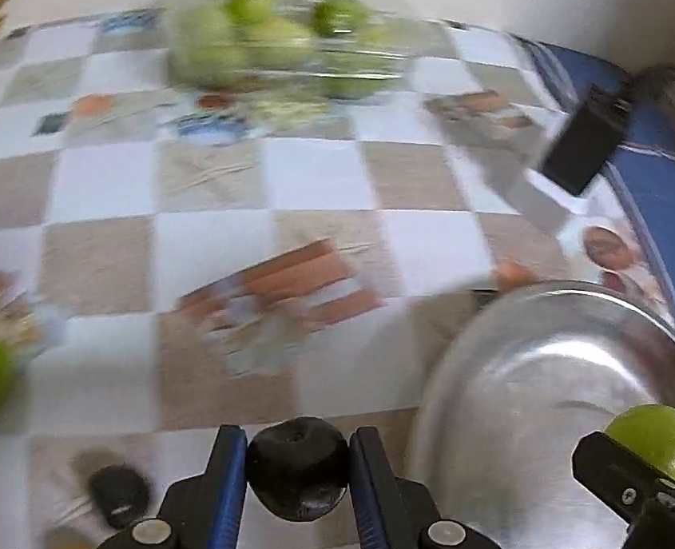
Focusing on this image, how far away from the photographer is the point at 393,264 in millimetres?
274

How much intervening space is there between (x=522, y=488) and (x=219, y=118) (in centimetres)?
28.6

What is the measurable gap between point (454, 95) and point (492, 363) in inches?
9.12

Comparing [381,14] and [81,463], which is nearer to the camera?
[81,463]

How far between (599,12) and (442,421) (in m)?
0.519

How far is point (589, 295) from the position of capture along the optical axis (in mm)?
255

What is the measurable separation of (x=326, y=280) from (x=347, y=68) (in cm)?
15.4

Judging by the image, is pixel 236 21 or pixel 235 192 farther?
pixel 236 21

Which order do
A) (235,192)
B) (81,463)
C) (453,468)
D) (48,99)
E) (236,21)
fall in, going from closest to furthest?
(81,463) < (453,468) < (235,192) < (48,99) < (236,21)

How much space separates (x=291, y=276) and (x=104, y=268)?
0.100 meters

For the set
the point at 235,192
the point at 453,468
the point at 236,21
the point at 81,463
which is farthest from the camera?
the point at 236,21

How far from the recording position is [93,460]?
0.613 ft

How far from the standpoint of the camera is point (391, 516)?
0.079 meters

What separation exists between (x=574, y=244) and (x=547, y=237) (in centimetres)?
2.3

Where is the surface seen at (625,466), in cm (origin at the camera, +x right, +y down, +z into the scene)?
(9.2, 5.8, 12.7)

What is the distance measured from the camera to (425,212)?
0.986ft

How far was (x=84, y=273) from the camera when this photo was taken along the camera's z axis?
0.233m

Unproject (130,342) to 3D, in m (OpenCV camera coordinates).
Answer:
(-0.099, 0.032, 0.219)

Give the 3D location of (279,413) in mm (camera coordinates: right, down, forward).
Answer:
(-26, 63, 217)

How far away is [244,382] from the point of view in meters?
0.222

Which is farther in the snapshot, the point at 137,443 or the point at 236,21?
the point at 236,21

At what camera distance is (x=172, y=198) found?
0.267 metres

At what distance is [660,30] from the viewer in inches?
18.76
